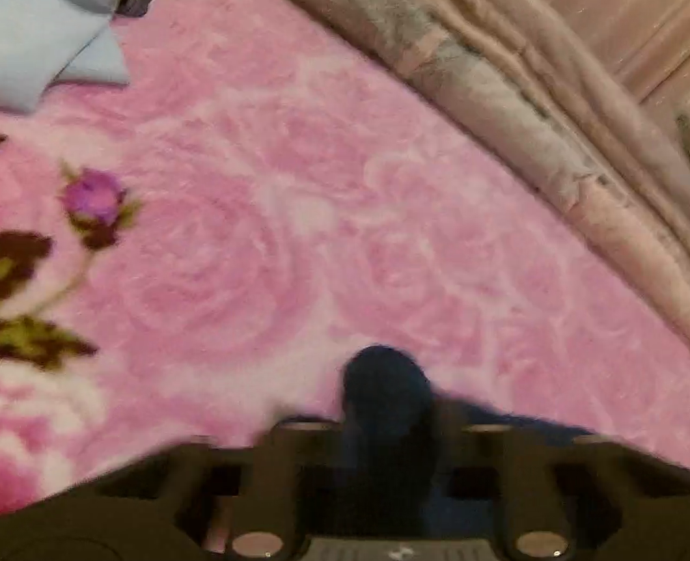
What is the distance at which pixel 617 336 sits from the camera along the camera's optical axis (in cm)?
46.8

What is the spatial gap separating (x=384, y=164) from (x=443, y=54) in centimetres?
22.9

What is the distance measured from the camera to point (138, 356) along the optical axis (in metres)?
0.167

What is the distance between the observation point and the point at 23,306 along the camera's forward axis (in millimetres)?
149

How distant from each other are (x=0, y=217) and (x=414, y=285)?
0.764 ft

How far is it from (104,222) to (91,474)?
11.0 cm

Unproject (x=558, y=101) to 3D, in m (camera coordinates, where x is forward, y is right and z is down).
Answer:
(0.537, 0.261, -0.226)

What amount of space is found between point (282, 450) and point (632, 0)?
71.30 inches

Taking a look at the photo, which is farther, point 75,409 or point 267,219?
point 267,219

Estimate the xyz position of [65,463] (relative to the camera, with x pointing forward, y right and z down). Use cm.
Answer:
(12.7, -8.9, 5.6)

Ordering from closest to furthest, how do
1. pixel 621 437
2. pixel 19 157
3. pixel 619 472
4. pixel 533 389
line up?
pixel 619 472
pixel 19 157
pixel 533 389
pixel 621 437

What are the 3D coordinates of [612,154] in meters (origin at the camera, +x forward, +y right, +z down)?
(0.547, 0.341, -0.166)

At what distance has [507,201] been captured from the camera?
496 millimetres

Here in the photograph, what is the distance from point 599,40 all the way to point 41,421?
1804mm

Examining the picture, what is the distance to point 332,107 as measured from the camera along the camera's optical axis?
40.2 cm

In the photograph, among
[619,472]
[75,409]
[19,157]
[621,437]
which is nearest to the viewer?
[619,472]

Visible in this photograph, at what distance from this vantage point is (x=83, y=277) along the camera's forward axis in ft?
0.566

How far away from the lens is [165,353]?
17.5 cm

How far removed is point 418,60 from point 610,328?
37.4 centimetres

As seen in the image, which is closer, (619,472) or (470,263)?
(619,472)

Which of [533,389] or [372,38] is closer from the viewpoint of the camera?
[533,389]

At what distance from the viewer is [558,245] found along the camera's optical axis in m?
0.513

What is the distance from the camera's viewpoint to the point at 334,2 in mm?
512
